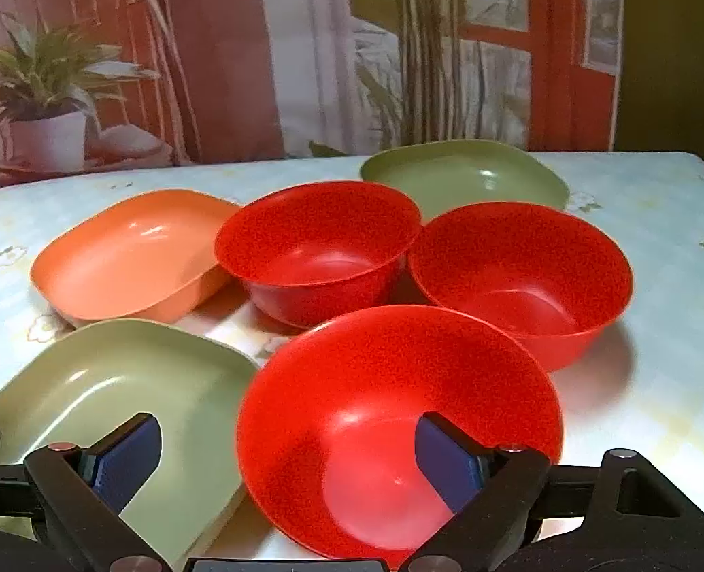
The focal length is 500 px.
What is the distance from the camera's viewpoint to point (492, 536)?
0.07m

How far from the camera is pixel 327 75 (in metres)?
0.53

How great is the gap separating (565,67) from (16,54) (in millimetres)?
677

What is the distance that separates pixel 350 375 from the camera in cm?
21.8

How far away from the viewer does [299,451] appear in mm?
199

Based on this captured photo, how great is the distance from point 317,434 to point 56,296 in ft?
0.73

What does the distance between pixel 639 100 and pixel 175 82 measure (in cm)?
54.4

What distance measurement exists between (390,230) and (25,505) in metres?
0.26

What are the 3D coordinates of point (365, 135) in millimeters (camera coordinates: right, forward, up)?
(18, 568, 172)

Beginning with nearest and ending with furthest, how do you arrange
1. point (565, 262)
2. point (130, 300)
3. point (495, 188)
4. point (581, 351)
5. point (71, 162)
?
point (581, 351)
point (565, 262)
point (130, 300)
point (495, 188)
point (71, 162)

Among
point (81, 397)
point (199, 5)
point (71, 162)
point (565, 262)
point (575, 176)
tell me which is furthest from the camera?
point (71, 162)

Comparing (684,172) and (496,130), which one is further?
(496,130)

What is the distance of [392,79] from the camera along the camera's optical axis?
52.2 centimetres

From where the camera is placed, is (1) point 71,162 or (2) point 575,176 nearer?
(2) point 575,176

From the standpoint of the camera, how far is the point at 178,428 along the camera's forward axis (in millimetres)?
228

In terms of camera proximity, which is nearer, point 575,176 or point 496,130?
point 575,176

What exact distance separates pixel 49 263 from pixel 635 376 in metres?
0.39

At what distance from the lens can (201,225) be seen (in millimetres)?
375

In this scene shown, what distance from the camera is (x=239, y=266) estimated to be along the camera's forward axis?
0.29 metres

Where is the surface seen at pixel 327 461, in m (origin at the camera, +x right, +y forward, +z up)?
(-0.009, 0.207, -0.074)

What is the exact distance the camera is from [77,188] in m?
0.50

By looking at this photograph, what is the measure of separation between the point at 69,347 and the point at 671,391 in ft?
1.06

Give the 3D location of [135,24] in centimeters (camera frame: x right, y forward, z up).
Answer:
(-24.2, 49.9, 31.0)
